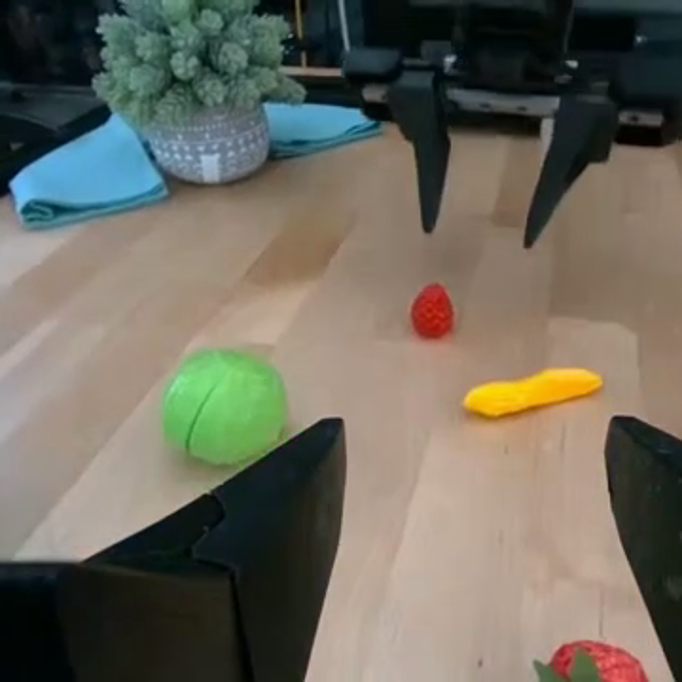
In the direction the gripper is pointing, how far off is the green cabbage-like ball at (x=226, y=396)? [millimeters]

124 millimeters.

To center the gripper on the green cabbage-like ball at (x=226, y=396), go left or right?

Left.

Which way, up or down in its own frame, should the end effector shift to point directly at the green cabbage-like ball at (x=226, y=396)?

Down.

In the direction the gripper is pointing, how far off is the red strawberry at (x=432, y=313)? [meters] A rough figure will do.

0.21 meters.

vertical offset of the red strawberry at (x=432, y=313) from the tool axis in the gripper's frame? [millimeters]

Down by 38 millimeters.

